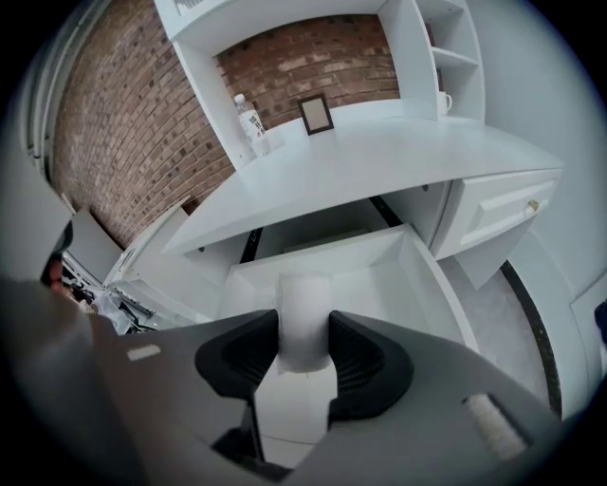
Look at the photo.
far object pixel (247, 123) vs the open white desk drawer at (384, 271)	Pixel (247, 123).
pixel (386, 142) depth value	0.188 m.
pixel (386, 199) distance from lens	0.309 m.
pixel (359, 253) depth	0.245 m.
pixel (311, 232) depth value	0.571 m.
nearest pick (pixel (307, 144), pixel (392, 270))	Pixel (392, 270).
range pixel (307, 144) to the open white desk drawer at (384, 271)	0.355 m.
Euclidean pixel (386, 142)–pixel (359, 253)	0.195 m.
